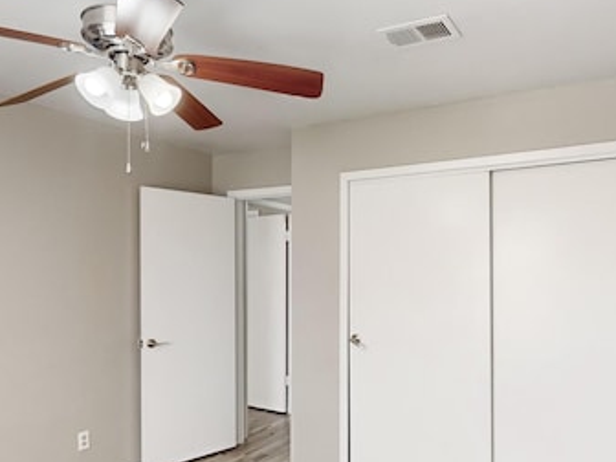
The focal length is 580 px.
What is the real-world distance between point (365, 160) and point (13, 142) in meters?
2.04

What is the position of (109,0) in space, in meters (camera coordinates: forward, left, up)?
(2.09, 0.72, 0.82)

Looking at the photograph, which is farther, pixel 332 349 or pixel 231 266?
pixel 231 266

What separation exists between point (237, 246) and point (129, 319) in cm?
111

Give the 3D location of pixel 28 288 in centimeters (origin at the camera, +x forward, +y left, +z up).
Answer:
(319, 160, -33)

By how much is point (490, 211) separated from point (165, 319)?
2.22 meters

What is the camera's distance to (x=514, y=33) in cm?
248

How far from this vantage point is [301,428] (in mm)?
3714

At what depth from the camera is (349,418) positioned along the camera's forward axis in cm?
360

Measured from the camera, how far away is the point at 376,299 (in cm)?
356

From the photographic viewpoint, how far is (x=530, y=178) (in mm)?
3241

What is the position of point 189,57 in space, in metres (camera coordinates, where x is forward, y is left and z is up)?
(1.84, 0.37, 0.54)

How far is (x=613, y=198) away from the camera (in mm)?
3028

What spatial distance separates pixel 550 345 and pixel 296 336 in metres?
1.51

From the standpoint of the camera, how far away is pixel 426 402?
340 centimetres

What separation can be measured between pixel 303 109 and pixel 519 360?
1.84 metres

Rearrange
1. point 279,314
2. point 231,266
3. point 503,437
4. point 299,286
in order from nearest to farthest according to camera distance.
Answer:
point 503,437 → point 299,286 → point 231,266 → point 279,314

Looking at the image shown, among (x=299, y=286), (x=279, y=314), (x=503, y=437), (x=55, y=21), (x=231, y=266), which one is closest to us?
(x=55, y=21)

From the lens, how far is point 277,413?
5.69 meters

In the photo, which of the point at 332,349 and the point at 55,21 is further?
the point at 332,349

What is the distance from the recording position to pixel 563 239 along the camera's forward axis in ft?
10.3

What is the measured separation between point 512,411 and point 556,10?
2.02 meters

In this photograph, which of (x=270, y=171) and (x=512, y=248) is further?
(x=270, y=171)
